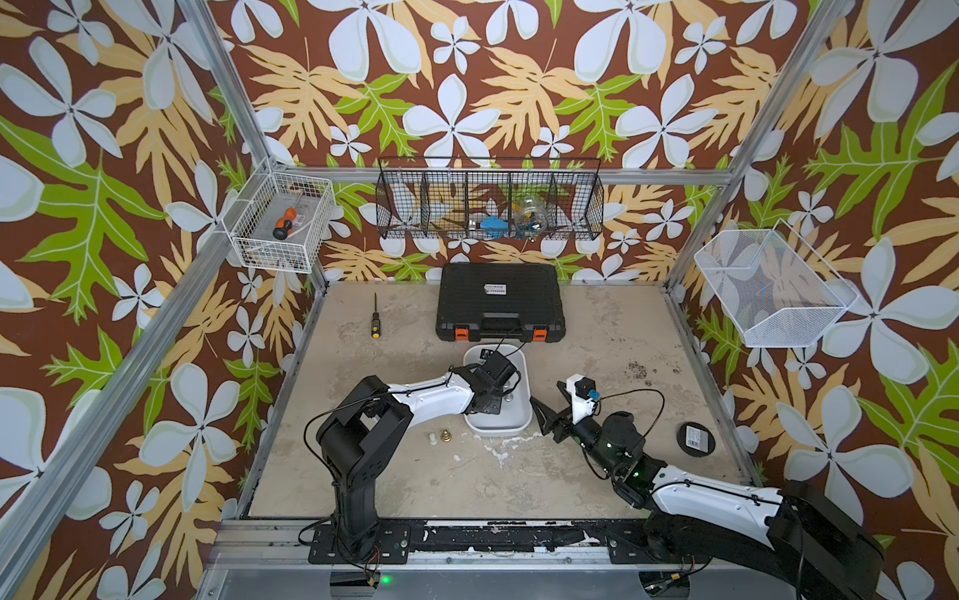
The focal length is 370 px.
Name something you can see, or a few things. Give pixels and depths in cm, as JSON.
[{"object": "black base rail", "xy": [624, 541], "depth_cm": 72.7}, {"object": "yellow black screwdriver", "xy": [375, 319], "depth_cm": 111.2}, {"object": "black tool case", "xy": [486, 301], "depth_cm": 110.4}]
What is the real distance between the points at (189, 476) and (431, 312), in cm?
69.4
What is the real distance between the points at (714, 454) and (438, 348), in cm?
74.0
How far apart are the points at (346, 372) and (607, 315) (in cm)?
80.1
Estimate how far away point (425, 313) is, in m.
1.154
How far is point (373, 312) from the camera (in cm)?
114.4
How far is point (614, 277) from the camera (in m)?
1.261
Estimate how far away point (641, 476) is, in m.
0.639
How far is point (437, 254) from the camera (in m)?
1.183
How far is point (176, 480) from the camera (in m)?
0.657
